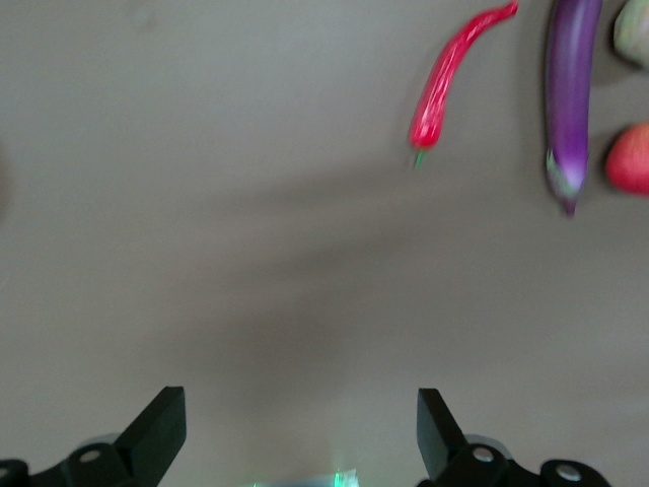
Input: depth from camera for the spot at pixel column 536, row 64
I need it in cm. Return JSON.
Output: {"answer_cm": 39.6}
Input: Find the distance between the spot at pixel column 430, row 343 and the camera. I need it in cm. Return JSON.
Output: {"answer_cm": 51.6}
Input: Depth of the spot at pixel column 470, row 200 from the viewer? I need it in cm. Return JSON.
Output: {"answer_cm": 44.6}
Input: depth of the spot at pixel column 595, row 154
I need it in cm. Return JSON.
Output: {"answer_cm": 43.1}
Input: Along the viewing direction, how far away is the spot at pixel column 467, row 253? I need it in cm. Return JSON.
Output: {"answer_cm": 47.0}
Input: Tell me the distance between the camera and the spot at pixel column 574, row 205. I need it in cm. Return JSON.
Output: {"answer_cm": 43.3}
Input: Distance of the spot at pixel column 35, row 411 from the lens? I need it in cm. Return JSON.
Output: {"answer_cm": 54.4}
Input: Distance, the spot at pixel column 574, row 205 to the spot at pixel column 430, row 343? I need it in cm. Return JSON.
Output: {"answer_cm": 23.7}
